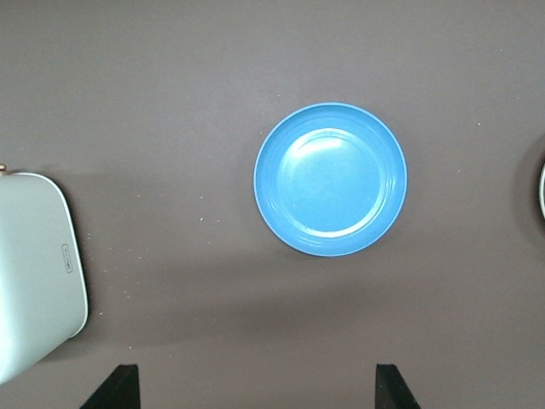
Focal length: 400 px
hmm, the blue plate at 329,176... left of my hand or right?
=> right
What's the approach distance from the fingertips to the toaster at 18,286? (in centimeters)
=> 24.8
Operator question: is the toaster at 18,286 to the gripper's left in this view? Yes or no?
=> yes
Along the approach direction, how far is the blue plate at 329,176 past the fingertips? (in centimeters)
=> 37.8
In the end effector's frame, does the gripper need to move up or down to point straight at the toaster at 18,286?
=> down
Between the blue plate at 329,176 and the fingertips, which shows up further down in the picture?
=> the fingertips
